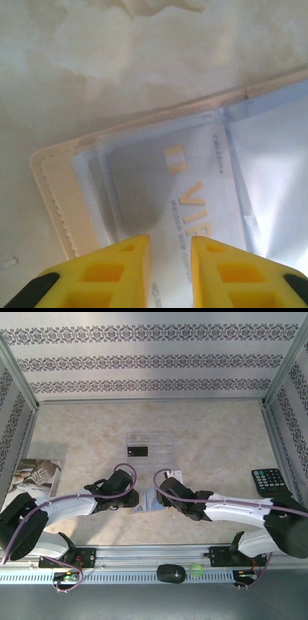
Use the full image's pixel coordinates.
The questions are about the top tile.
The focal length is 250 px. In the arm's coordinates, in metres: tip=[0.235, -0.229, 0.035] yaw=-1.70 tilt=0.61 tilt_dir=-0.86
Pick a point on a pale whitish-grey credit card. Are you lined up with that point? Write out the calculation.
Pale whitish-grey credit card: at (180, 186)
Going straight down, the gripper lands at: (156, 236)
Error right in the picture ≈ 0.010 m
Error up in the picture ≈ 0.022 m
Picture right, in the arm's axes = (cos(yaw), sin(yaw)) = (cos(-1.70), sin(-1.70)) = (-0.129, -0.992)
Picture up, in the arm's axes = (-sin(yaw), cos(yaw)) = (0.992, -0.129)
Move = error right × picture right + error up × picture up = 0.010 × (-0.129, -0.992) + 0.022 × (0.992, -0.129) = (0.021, -0.013) m
Goal = tip + move = (0.235, -0.229) + (0.021, -0.013) = (0.256, -0.242) m
Distance to move = √(0.021² + (-0.013)²) = 0.025 m
Lined up (within 0.02 m)? 0.025 ≥ 0.02, so no
